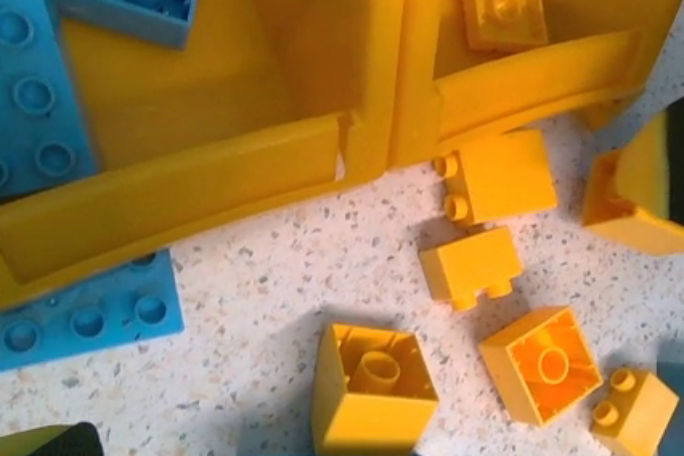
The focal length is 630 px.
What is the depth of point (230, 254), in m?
0.20
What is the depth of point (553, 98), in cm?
22.4
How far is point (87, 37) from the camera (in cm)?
19.2
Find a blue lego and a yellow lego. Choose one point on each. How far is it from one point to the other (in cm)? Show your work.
Blue lego: at (124, 305), depth ≈ 17.2 cm
Yellow lego: at (373, 400), depth ≈ 18.5 cm
Difference in the image plane ≈ 7.5 cm
Depth difference = 18.5 − 17.2 = 1.3 cm
Straight-line distance = √(difference in the image plane² + depth difference²) = √(7.5² + 1.3²) = 7.6 cm
